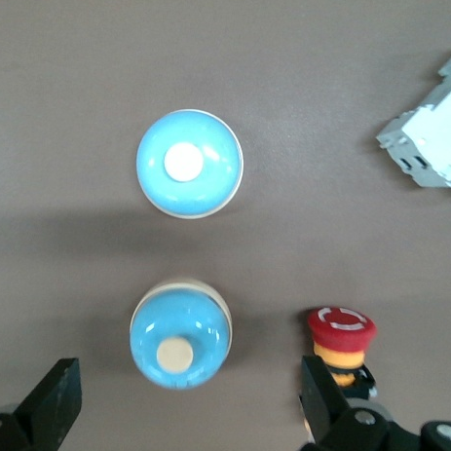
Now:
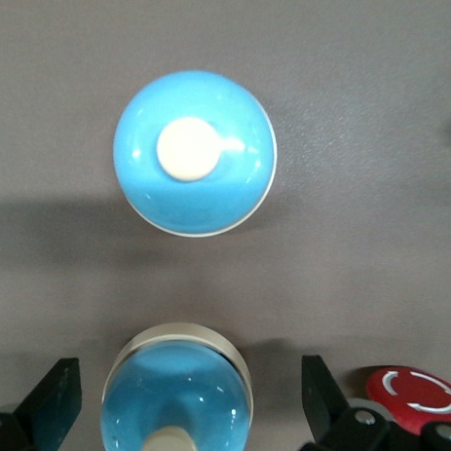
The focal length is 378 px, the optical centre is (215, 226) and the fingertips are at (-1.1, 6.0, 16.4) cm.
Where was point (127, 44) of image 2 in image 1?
[142, 89]
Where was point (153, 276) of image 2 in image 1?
[162, 245]
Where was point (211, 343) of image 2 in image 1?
[203, 289]
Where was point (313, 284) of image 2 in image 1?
[272, 251]
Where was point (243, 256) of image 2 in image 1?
[223, 231]
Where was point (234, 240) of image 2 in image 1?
[217, 220]
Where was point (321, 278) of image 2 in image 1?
[278, 246]
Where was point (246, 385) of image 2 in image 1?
[226, 317]
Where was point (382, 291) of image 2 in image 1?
[320, 255]
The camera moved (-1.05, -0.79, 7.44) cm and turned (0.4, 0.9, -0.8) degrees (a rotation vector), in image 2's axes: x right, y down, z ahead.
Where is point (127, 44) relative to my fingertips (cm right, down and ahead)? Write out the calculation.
In image 1: (142, 89)
Lens distortion: small
With the camera's turn undone = (142, 89) rotated by (-0.4, -0.9, 0.8) degrees = (138, 91)
Disparity in y = 91 − 44 = 47 px
Pixels from centre = 91 − 226 = -135 px
Depth = (focal length × move down − pixels from centre × move ahead) ÷ disparity = (378 × (-0.79) − (-135) × 7.44) ÷ 47 = (-298.62 − (-1004.4)) ÷ 47 = 705.78 ÷ 47 = 15.0 cm
Right of the camera = (x − centre x) × depth ÷ focal length = (127 − 215) × 15.0 ÷ 378 = -3.5 cm
Down from the camera = (y − centre y) × depth ÷ focal length = (44 − 226) × 15.0 ÷ 378 = -7.2 cm
Offset = (right, down, depth) − fingertips = (-3.5, -7.2, 15.0) − (-1.1, 6.0, 16.4) = (-2.4, -13.2, -1.4) cm
Between the fingers? no
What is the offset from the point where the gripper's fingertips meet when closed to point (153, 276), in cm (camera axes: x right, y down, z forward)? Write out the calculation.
In image 1: (162, 245)
Lens distortion: small
With the camera's turn undone = (162, 245) rotated by (-0.4, -0.9, 0.8) degrees = (156, 247)
Disparity in y = 247 − 276 = -29 px
Pixels from centre = 247 − 226 = 21 px
Depth = (focal length × move down − pixels from centre × move ahead) ÷ disparity = (378 × (-0.79) − 21 × 7.44) ÷ (-29) = (-298.62 − 156.24) ÷ (-29) = -454.86 ÷ (-29) = 15.7 cm
Right of the camera = (x − centre x) × depth ÷ focal length = (153 − 215) × 15.7 ÷ 378 = -2.6 cm
Down from the camera = (y − centre y) × depth ÷ focal length = (276 − 226) × 15.7 ÷ 378 = 2.1 cm
Offset = (right, down, depth) − fingertips = (-2.6, 2.1, 15.7) − (-1.1, 6.0, 16.4) = (-1.5, -3.9, -0.7) cm
Between the fingers? no
